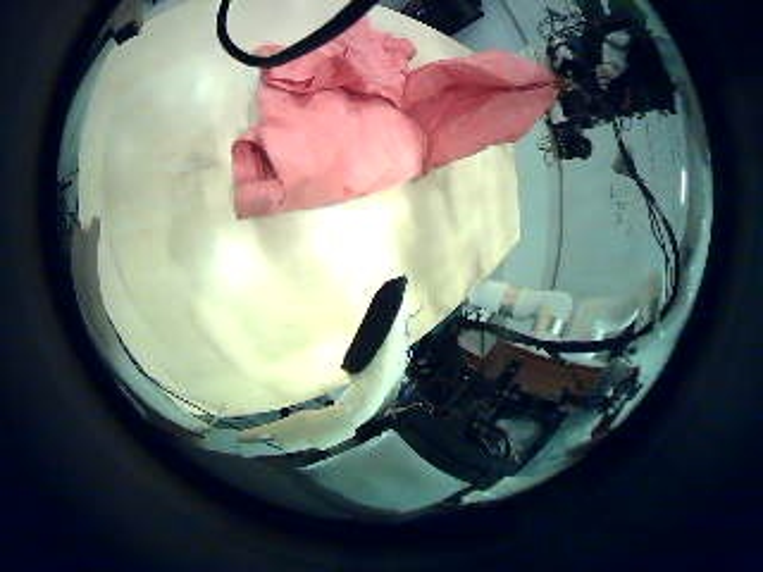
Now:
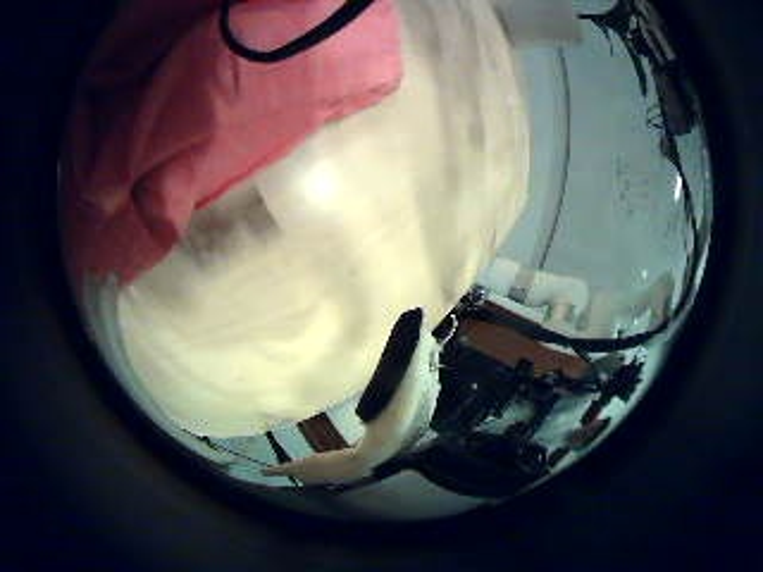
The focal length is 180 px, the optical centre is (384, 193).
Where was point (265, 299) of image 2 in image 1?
[328, 262]
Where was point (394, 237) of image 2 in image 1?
[398, 241]
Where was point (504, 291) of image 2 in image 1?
[495, 309]
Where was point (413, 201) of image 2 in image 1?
[409, 222]
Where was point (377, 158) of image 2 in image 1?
[389, 197]
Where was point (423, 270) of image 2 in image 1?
[417, 269]
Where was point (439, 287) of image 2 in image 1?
[432, 289]
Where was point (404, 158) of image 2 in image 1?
[403, 198]
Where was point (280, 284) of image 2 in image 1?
[338, 254]
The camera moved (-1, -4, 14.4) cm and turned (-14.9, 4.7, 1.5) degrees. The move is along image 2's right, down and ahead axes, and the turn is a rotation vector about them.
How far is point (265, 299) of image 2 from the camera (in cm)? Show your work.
In image 1: (328, 262)
Lens distortion: too large to triangulate
Depth by eye ≈ 10.2 cm
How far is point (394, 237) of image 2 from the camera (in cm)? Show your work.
In image 1: (398, 241)
Lens distortion: small
Corrected for the turn = (398, 241) rotated by (14.9, -4.7, -1.5) degrees = (384, 193)
Parallax in y = 193 - 237 = -44 px
Pixels from centre = 193 - 193 = 0 px
Depth = (focal length · move down - pixels from centre · move ahead) / parallax = (180 · (-4) - 0 · 14.4) / (-44) = (-720 - 0) / (-44) = -720 / (-44) = 16.4 cm
